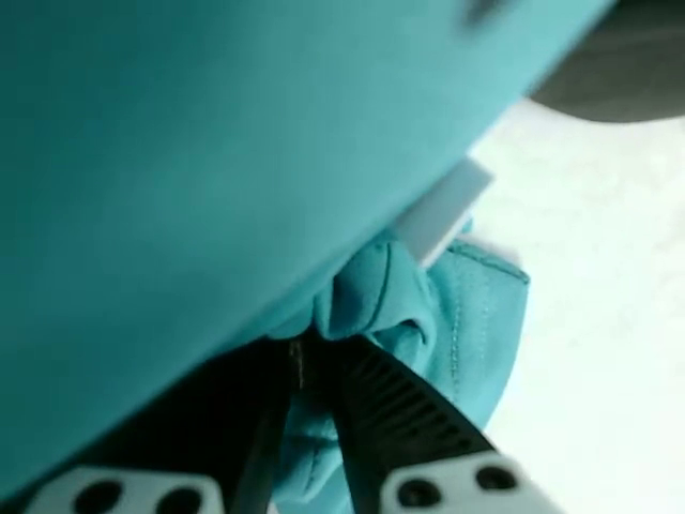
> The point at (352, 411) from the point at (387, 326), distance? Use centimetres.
2.4 cm
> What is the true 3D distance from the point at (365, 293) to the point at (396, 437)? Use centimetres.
3.2 cm
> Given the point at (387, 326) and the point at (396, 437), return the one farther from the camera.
the point at (387, 326)
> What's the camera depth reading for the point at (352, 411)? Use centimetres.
9.4 cm
